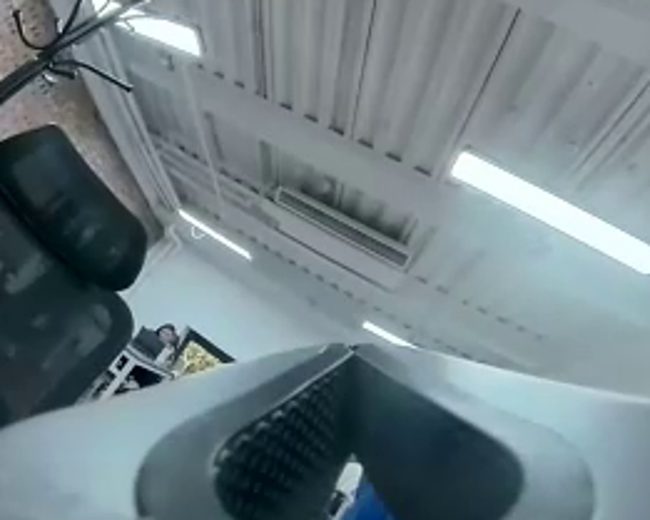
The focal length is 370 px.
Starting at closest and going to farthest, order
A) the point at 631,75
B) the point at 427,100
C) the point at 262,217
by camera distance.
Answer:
the point at 631,75 < the point at 427,100 < the point at 262,217

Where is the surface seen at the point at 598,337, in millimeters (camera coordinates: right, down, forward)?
(2520, 858, 3165)

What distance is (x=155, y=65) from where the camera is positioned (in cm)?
272.0

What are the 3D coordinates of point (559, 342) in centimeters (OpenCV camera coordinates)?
(237.0, 95.6, 362.3)

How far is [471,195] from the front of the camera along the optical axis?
2489mm

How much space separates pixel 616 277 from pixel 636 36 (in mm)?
1937

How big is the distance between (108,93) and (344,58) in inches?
97.28

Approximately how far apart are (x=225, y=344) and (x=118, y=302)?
3.988m

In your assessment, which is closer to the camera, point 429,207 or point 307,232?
point 429,207

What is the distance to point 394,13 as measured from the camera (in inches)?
64.13

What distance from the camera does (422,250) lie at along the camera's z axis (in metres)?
3.342

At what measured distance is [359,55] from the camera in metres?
1.975

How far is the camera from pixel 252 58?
2426 millimetres

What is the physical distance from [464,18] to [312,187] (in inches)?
82.81

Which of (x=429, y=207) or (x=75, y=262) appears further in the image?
(x=429, y=207)

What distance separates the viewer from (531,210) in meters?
1.543

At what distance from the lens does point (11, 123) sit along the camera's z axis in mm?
2578

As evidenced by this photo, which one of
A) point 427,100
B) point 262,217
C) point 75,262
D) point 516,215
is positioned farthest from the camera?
point 262,217

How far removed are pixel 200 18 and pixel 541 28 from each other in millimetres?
2319

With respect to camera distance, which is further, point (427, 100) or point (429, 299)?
point (429, 299)

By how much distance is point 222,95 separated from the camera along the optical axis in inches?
108.91

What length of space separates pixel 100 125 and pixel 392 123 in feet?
10.029

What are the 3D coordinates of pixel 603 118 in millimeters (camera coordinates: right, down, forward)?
(1425, -640, 1536)
